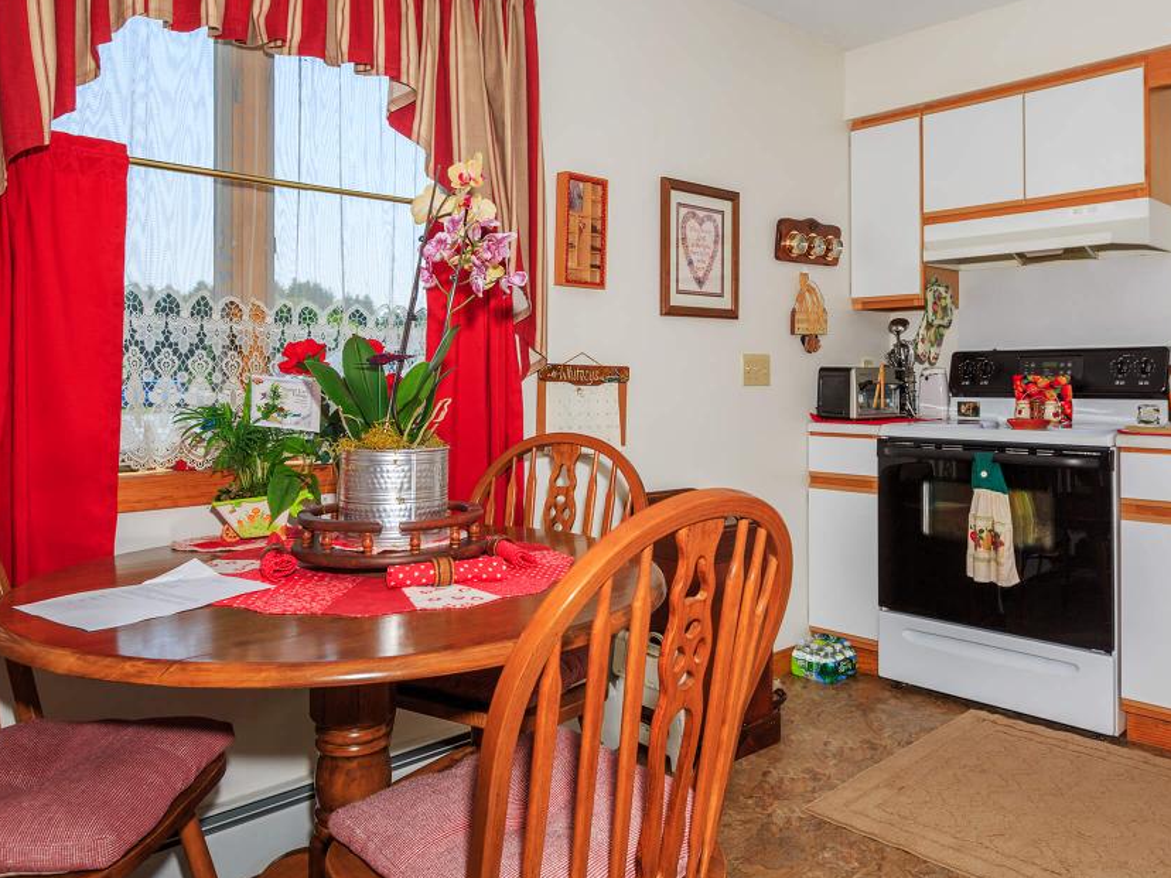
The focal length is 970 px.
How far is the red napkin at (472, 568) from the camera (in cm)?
159.6
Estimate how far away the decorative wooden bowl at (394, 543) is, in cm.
165.9
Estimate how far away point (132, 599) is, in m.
1.459
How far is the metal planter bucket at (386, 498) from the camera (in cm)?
169.1
